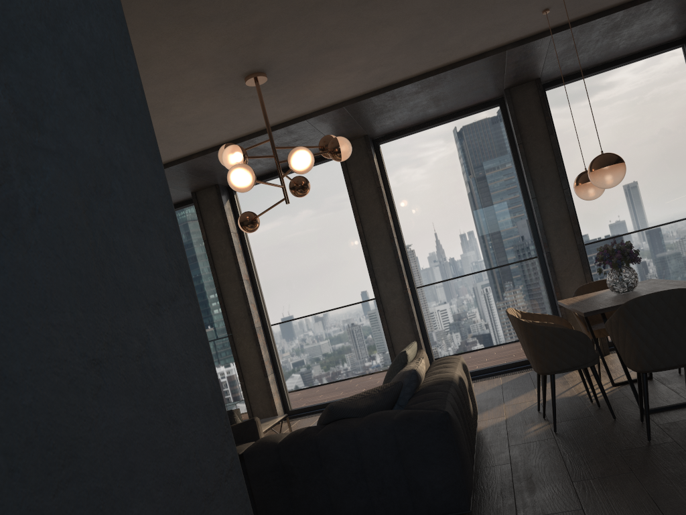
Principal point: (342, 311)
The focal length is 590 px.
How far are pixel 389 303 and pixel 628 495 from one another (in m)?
4.23

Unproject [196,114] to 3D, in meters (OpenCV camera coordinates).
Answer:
(-1.23, -1.66, 4.97)

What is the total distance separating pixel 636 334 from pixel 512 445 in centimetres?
112

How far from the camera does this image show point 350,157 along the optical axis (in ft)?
22.3

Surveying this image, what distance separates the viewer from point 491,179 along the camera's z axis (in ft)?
22.0

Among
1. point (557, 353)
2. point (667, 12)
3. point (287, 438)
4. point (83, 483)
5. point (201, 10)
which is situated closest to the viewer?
point (83, 483)

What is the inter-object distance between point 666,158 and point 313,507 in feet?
18.0

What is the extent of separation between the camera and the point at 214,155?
6.02 m

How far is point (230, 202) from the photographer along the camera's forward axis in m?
7.41

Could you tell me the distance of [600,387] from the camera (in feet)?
13.1

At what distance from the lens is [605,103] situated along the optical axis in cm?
637

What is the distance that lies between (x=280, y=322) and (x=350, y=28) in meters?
4.00

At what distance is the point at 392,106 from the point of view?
19.5ft

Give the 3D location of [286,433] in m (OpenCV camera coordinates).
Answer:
(-0.31, 0.67, 3.28)

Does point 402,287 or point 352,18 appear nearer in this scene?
point 352,18

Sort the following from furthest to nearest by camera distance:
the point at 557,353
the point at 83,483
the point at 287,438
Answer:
the point at 557,353 → the point at 287,438 → the point at 83,483

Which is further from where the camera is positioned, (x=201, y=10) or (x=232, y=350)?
(x=232, y=350)

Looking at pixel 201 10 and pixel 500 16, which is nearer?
pixel 201 10

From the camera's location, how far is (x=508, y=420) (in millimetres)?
4654

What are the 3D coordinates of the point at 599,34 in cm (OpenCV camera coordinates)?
(234, -252, 539)

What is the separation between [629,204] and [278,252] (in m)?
4.04

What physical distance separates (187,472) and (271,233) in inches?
270

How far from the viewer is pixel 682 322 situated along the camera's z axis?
10.7 feet
